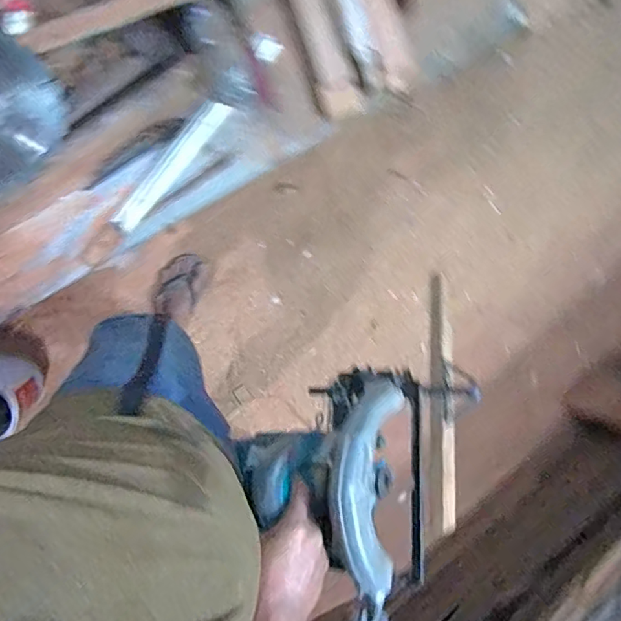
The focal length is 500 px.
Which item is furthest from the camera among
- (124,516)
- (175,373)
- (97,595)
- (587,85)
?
(587,85)

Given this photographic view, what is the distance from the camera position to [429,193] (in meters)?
1.446

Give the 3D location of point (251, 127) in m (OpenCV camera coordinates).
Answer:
(-0.100, -0.307, 0.843)

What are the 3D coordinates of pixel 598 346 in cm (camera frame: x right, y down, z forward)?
(87.3, 10.9, 151.9)

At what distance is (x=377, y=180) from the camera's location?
4.684 feet

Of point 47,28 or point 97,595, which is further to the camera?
point 47,28

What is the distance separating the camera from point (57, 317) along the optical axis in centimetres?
135.0

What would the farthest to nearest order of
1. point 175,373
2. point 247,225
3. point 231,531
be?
point 247,225
point 175,373
point 231,531

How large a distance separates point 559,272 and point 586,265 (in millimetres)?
78

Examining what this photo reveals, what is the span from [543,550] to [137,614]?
4.271 ft

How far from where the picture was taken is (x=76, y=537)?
276 mm

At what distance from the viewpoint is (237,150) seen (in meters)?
0.854

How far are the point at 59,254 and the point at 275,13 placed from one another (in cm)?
53.4

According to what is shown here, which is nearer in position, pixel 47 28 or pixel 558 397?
pixel 47 28

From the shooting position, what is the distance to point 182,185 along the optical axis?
0.847 metres

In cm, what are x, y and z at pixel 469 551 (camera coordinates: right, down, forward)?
(46.3, 70.3, 146.3)

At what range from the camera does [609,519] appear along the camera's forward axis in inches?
45.09

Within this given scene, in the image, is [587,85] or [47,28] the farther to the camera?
[587,85]

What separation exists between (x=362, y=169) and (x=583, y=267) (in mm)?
763

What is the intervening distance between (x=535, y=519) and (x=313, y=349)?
0.767m

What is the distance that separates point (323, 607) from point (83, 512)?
1.463 meters

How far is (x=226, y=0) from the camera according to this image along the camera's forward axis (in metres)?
0.793

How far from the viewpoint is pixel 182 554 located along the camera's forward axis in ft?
1.080
